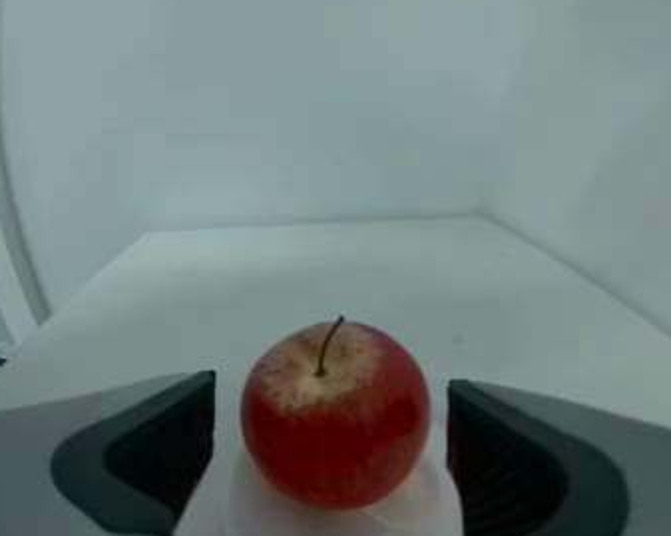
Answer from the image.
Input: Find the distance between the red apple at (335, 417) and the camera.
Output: 10.2 centimetres
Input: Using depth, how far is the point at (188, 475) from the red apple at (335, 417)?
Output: 5.1 centimetres
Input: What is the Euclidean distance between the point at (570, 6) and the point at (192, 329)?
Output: 58.0 centimetres
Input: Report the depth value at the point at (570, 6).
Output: 24.2 centimetres
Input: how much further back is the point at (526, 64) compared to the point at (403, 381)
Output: 22.0 centimetres
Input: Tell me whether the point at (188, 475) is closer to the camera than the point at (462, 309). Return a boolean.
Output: true
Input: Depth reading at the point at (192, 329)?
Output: 25.6 centimetres
